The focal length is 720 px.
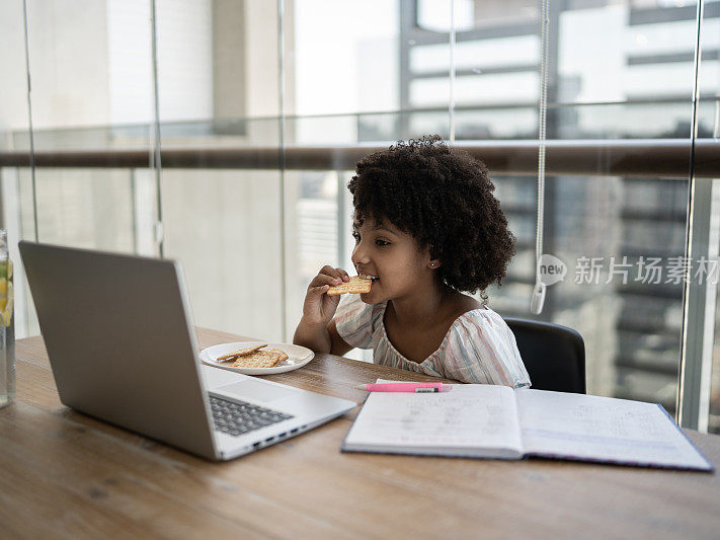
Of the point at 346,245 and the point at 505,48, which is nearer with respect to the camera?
the point at 505,48

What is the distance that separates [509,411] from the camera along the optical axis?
40.8 inches

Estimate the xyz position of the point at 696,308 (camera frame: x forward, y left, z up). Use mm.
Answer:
(2075, -965, -110)

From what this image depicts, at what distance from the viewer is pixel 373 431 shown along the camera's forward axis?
3.25 feet

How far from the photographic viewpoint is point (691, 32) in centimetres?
208

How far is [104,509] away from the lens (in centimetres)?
79

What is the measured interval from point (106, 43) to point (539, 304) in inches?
95.1

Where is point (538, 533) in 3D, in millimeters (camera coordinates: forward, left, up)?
(724, -179, -264)

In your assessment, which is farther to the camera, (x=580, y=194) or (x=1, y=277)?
(x=580, y=194)

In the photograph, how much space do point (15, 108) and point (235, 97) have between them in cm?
106

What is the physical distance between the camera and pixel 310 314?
63.0 inches

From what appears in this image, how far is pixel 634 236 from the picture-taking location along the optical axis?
2160 millimetres

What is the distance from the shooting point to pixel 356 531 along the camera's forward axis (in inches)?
28.8

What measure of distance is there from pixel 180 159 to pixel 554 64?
1742 mm

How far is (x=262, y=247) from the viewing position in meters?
3.37

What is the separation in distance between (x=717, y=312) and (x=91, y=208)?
9.40 ft

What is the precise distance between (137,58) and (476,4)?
167 cm

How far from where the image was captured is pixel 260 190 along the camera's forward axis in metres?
3.22

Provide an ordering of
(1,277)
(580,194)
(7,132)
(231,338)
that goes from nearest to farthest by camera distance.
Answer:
(1,277) → (231,338) → (580,194) → (7,132)

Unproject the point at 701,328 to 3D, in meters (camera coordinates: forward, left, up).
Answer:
(2.08, -0.98, -0.17)

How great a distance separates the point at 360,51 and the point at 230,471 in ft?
7.77

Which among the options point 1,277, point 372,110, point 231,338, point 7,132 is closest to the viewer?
point 1,277

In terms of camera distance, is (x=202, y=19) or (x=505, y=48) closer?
(x=505, y=48)
